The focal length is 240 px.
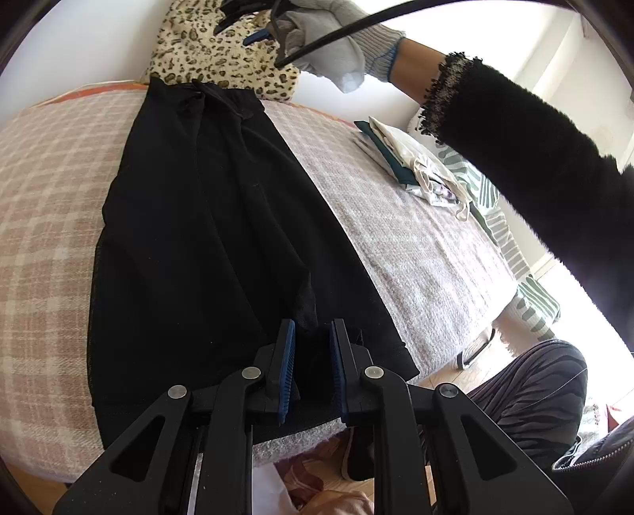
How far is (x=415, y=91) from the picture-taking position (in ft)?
0.535

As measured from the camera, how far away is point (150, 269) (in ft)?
0.418

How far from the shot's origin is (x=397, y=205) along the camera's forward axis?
35.7 centimetres

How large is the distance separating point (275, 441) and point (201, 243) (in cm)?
13.7

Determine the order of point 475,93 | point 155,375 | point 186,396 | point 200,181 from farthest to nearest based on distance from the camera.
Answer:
point 200,181, point 475,93, point 155,375, point 186,396

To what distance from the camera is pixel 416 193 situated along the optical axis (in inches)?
16.68

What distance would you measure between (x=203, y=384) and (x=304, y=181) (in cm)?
22.1

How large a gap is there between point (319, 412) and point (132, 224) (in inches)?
6.92

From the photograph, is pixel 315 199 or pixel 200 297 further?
pixel 315 199

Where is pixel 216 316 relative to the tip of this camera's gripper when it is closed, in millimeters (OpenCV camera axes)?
(-57, -3, 3)

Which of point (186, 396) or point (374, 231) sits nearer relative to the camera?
point (186, 396)

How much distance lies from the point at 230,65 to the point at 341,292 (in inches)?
20.90

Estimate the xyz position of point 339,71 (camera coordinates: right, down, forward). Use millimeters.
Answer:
(24, -174, 169)

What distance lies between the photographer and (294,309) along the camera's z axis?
155 millimetres

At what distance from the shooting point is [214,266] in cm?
15.2

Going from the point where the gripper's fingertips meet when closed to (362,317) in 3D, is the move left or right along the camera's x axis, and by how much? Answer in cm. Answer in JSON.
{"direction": "right", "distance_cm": 3.8}

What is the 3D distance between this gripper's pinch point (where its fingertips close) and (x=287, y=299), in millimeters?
37

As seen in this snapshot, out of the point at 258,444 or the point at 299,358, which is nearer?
the point at 258,444

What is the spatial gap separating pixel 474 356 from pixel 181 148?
3.680 feet

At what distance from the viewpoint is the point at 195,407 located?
62 mm

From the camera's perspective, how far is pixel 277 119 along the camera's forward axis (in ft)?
1.278

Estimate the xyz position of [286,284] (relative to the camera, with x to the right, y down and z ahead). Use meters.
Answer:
(-0.018, 0.014, 0.166)

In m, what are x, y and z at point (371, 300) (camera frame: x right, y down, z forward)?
(0.048, 0.031, 0.197)

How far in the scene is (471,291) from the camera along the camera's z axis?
306 millimetres

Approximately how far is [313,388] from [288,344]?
0.050 metres

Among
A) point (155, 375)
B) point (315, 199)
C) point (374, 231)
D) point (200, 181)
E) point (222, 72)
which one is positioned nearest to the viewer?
point (155, 375)

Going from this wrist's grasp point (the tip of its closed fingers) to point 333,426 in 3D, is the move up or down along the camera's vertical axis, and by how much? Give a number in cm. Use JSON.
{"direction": "down", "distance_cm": 6.6}
